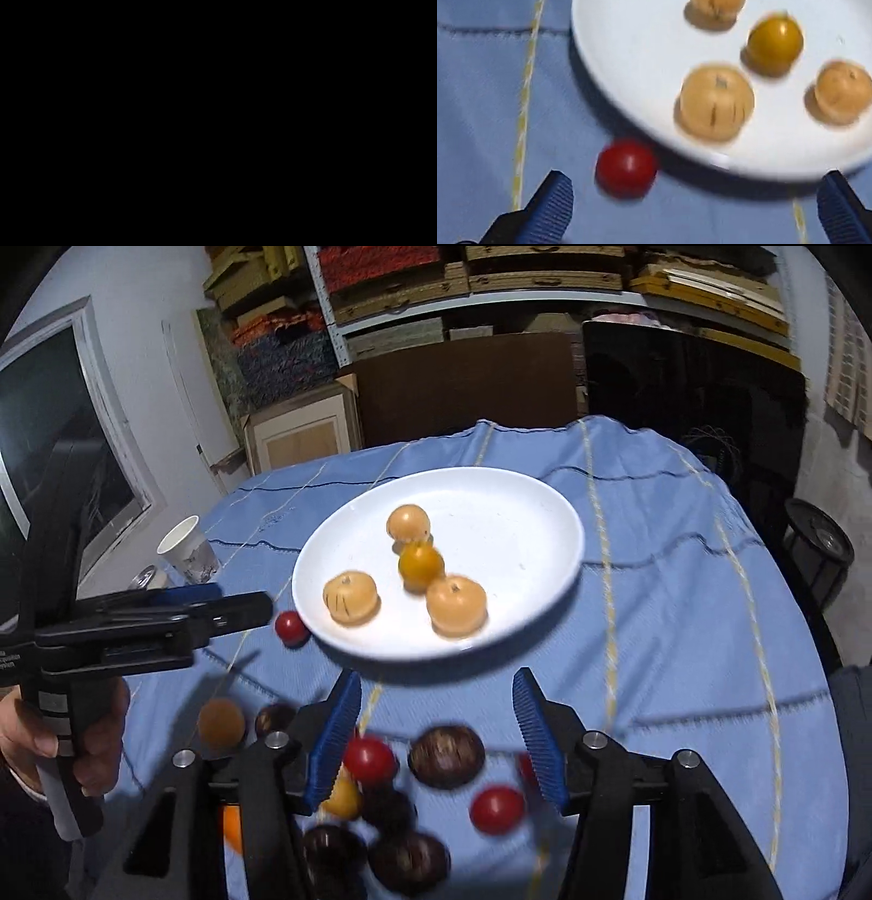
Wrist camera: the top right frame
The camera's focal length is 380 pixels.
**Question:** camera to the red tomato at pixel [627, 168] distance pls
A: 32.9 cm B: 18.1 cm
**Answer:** B: 18.1 cm

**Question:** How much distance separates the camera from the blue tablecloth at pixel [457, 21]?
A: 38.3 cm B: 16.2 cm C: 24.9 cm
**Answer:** C: 24.9 cm

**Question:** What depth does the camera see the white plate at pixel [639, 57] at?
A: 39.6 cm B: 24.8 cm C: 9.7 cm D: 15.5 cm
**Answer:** B: 24.8 cm

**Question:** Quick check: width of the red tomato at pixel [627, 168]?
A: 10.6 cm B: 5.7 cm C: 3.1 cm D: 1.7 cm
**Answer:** C: 3.1 cm

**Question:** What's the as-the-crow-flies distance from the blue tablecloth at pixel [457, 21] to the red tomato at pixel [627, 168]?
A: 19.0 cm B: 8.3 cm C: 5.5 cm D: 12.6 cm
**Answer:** A: 19.0 cm

